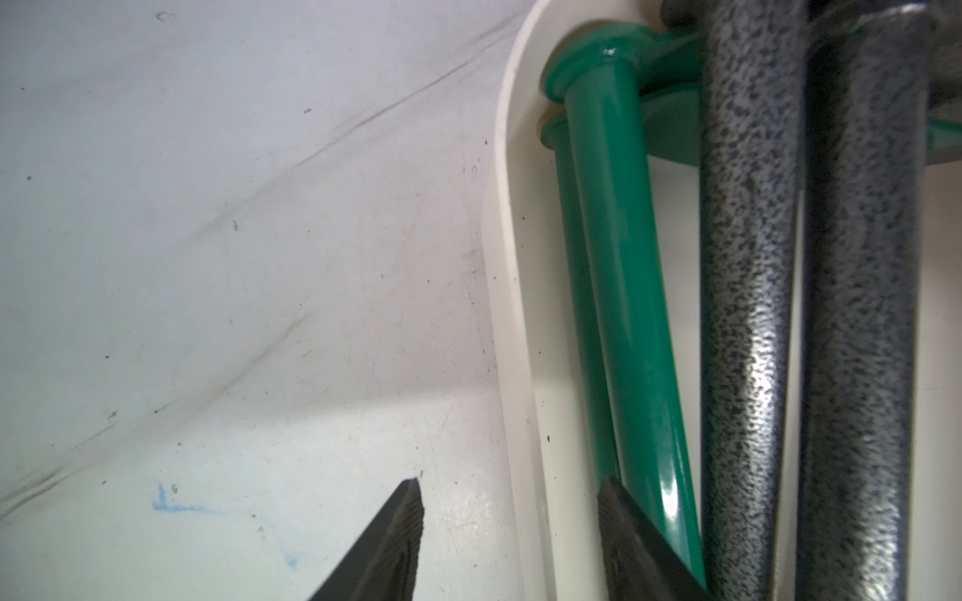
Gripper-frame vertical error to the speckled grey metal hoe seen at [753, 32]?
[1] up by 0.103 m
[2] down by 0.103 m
[1] up by 0.103 m
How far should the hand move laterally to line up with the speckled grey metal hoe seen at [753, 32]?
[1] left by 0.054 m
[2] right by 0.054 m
[2] right by 0.054 m
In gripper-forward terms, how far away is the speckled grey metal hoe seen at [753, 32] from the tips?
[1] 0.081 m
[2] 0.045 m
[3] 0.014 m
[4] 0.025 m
[4] 0.025 m
